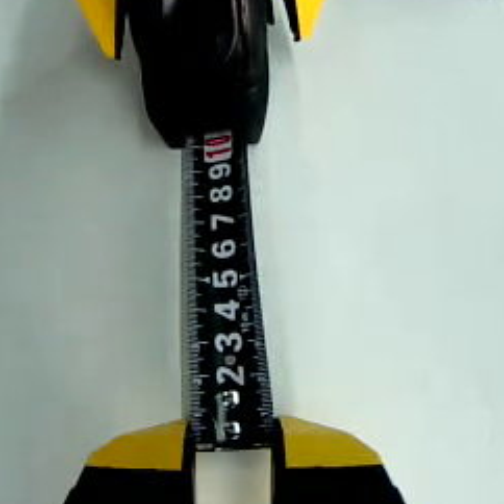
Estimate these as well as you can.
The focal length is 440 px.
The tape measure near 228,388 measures 2 centimeters across.
